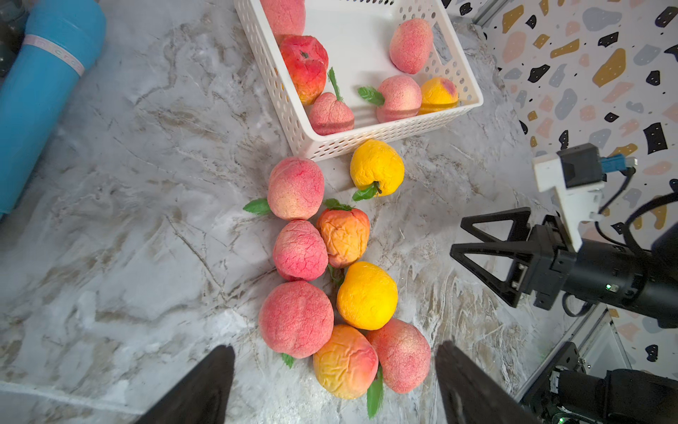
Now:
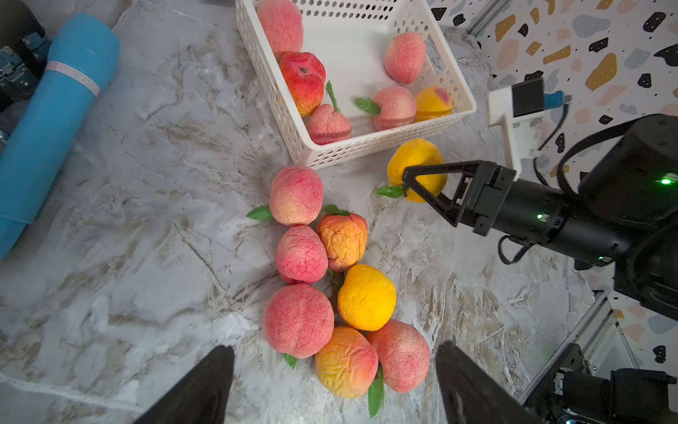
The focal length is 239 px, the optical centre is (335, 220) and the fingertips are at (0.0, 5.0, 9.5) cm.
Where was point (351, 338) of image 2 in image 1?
[351, 338]
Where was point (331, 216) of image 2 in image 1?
[332, 210]
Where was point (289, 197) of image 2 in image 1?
[288, 190]
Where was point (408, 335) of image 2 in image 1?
[409, 335]
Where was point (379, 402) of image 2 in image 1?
[378, 402]
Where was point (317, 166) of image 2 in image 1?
[318, 158]
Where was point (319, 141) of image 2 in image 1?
[321, 131]
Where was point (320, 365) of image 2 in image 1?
[318, 365]
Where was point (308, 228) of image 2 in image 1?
[308, 223]
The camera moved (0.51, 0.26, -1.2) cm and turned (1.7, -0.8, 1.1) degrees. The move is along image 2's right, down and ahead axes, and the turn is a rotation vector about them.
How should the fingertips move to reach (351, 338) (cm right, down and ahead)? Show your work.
Same point in image 1: (351, 338)
Lens distortion: small
Corrected for the turn = (351, 338) rotated by (-1.7, 0.8, -1.1) degrees = (357, 347)
Shift in y = 347 - 338 = 9 px, too small to triangulate
Estimated depth ≈ 25.1 cm
Right of the camera ≈ 1.7 cm
Down from the camera ≈ 11.6 cm
Offset = (right, down, depth) - fingertips = (1.7, 11.6, 25.1) - (0.0, 5.0, 9.5) = (1.7, 6.6, 15.6) cm
Is that point where the fingertips would close? no
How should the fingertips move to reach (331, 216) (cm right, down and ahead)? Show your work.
Same point in image 1: (332, 210)
Lens distortion: small
Corrected for the turn = (332, 210) rotated by (-1.7, 0.8, -1.1) degrees = (335, 217)
Shift in x = 335 - 331 = 4 px, too small to triangulate
Estimated depth ≈ 29.0 cm
Right of the camera = (x - centre x) × depth / focal length = (331 - 335) × 29.0 / 239 = -0.5 cm
Down from the camera = (y - centre y) × depth / focal length = (216 - 220) × 29.0 / 239 = -0.5 cm
Offset = (right, down, depth) - fingertips = (-0.5, -0.5, 29.0) - (0.0, 5.0, 9.5) = (-0.5, -5.5, 19.5) cm
Is that point where the fingertips would close? no
